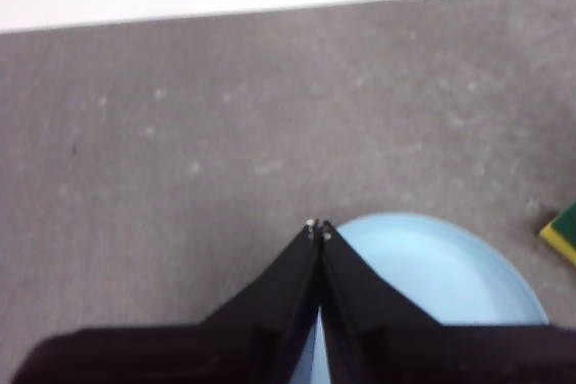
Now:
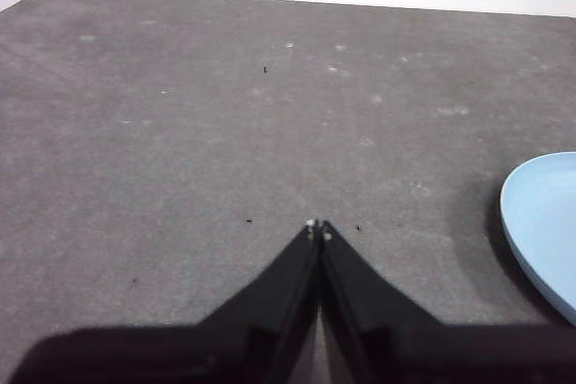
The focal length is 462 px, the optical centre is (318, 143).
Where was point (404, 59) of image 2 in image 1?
[226, 98]
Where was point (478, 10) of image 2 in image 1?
[305, 5]
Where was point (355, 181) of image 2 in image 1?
[167, 294]
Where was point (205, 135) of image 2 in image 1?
[9, 271]
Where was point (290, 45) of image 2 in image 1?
[103, 101]
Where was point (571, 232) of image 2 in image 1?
hidden
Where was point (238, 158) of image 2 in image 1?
[46, 295]
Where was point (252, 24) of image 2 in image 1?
[59, 76]
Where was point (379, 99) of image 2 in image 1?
[197, 167]
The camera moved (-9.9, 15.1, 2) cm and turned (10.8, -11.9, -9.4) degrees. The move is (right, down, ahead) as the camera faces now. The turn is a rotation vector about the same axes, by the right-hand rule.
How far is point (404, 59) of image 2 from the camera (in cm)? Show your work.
Match in image 1: (226, 98)
Lens distortion: small
With the camera's turn undone = (226, 98) rotated by (-10.8, 11.9, 9.4) degrees = (324, 179)
Shift in y = 179 - 59 = 120 px
Pixels from centre = 179 - 143 = 36 px
Depth = (focal length × move down - pixels from centre × move ahead) / shift = (462 × 15.1 - 36 × 2) / 120 = (6976.2 - 72) / 120 = 6904.2 / 120 = 57.5 cm
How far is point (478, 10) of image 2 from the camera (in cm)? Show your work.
Match in image 1: (305, 5)
Lens distortion: small
With the camera's turn undone = (305, 5) rotated by (-10.8, 11.9, 9.4) degrees = (416, 102)
Shift in y = 102 - 10 = 92 px
Pixels from centre = 102 - 143 = -41 px
Depth = (focal length × move down - pixels from centre × move ahead) / shift = (462 × 15.1 - (-41) × 2) / 92 = (6976.2 - (-82)) / 92 = 7058.2 / 92 = 76.7 cm
